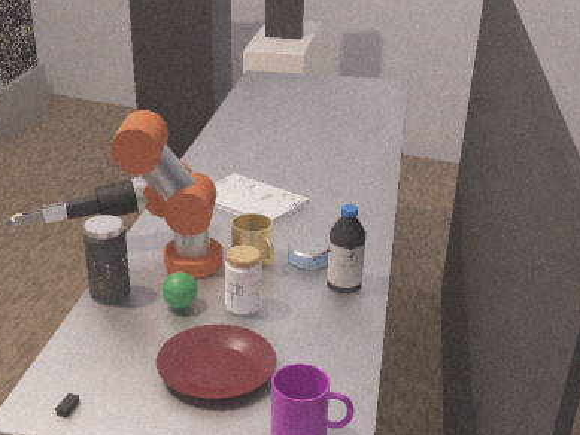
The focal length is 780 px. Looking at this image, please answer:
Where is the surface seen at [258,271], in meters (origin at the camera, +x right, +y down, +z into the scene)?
(-0.055, 0.096, 1.363)

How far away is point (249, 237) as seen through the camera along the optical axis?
1505mm

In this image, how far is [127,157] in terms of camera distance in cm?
139.7

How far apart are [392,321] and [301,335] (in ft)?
5.058

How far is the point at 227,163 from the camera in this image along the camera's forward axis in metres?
2.010

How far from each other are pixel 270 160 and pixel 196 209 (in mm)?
621

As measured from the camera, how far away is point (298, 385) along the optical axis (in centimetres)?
114.1

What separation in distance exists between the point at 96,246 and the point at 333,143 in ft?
3.118

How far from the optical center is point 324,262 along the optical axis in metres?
1.547

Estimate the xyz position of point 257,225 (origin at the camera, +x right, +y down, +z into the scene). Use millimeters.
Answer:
(-67, 17, 1582)

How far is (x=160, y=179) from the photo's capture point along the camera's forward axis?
1431mm

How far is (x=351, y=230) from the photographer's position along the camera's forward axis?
4.650 feet

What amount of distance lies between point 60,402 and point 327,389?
0.406 metres

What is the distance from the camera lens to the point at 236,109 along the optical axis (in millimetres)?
2379

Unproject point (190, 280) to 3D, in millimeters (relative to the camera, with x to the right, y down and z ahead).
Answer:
(-179, 113, 1383)

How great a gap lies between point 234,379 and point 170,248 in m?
0.395

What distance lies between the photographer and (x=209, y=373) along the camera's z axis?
1.238 metres

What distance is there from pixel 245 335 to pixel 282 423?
0.835 ft
